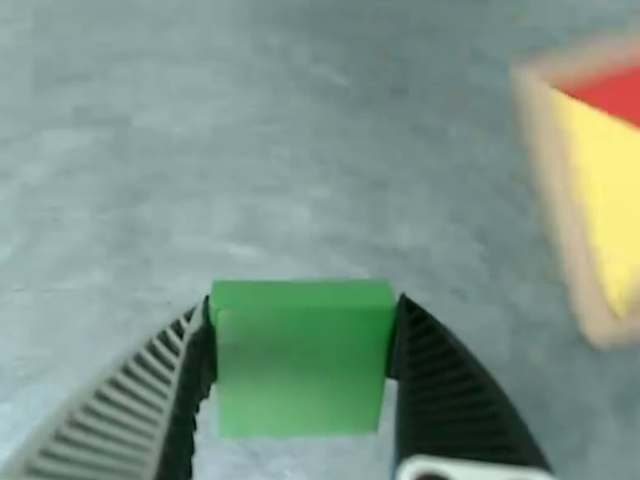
Q: Is the spot at pixel (x=571, y=428) or is the spot at pixel (x=391, y=120) the farther one from the camera?
A: the spot at pixel (x=571, y=428)
Q: the camera and the spot at pixel (x=82, y=341) less than 10 cm apart? Write 1 for yes and 0 for no.
A: 0
Q: Along the viewing direction, how far away is the spot at pixel (x=320, y=288)?
A: 12.1 cm
Q: Report the point-to-point distance between the spot at pixel (x=365, y=177) and the spot at pixel (x=320, y=288).
A: 10.8 cm
Q: The spot at pixel (x=82, y=341) is how far from the spot at pixel (x=254, y=142)?
A: 11.4 cm
Q: Report the depth value at the spot at pixel (x=56, y=163).
A: 21.6 cm
